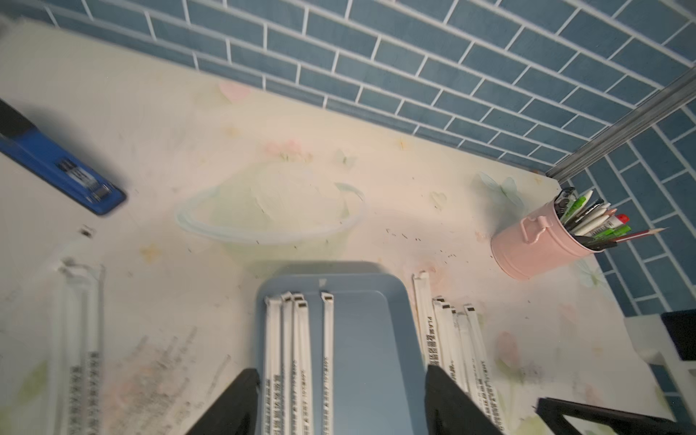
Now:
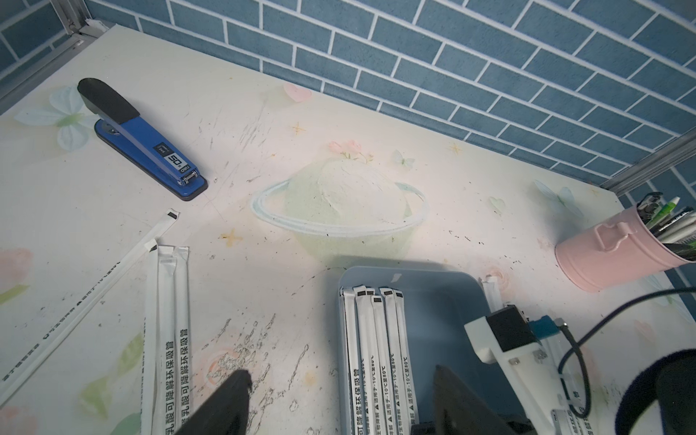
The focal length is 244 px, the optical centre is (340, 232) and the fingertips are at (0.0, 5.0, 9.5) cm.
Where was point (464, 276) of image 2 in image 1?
[388, 276]
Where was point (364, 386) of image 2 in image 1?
[283, 390]
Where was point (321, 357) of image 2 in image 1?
[243, 366]
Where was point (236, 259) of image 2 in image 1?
[156, 274]
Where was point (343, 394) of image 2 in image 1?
[261, 400]
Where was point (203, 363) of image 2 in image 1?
[115, 384]
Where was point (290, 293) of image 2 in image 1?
[214, 304]
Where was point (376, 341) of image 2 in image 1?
[298, 346]
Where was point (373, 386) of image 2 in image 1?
[292, 389]
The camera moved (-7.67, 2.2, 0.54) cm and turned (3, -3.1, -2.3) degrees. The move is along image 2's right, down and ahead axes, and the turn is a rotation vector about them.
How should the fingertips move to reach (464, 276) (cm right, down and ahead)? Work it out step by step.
In image 1: (388, 276)
Lens distortion: small
With the camera's turn undone = (388, 276) rotated by (-3, 3.1, 2.3) degrees = (400, 292)
Parallax in x = 400 − 464 = -64 px
Pixels from centre = 400 − 340 = 60 px
Depth = (focal length × move right − pixels from centre × move ahead) ÷ parallax = (244 × (-7.67) − 60 × 0.54) ÷ (-64) = (-1871.48 − 32.4) ÷ (-64) = -1903.88 ÷ (-64) = 29.7 cm
Right of the camera ≈ 15.1 cm
Down from the camera ≈ 5.0 cm
Offset = (right, down, depth) − fingertips = (15.1, 5.0, 29.7) − (0.0, 5.0, 9.5) = (15.1, 0.0, 20.2) cm
Between the fingers? no
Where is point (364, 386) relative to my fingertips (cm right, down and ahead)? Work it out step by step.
In image 1: (283, 390)
Lens distortion: small
With the camera's turn undone = (283, 390) rotated by (-3, 3.1, 2.3) degrees = (288, 404)
Parallax in x = 288 − 364 = -76 px
Pixels from centre = 288 − 340 = -52 px
Depth = (focal length × move right − pixels from centre × move ahead) ÷ parallax = (244 × (-7.67) − (-52) × 0.54) ÷ (-76) = (-1871.48 − (-28.08)) ÷ (-76) = -1843.4 ÷ (-76) = 24.3 cm
Right of the camera ≈ 2.4 cm
Down from the camera ≈ 14.4 cm
Offset = (right, down, depth) − fingertips = (2.4, 14.4, 24.3) − (0.0, 5.0, 9.5) = (2.4, 9.4, 14.8) cm
Between the fingers? no
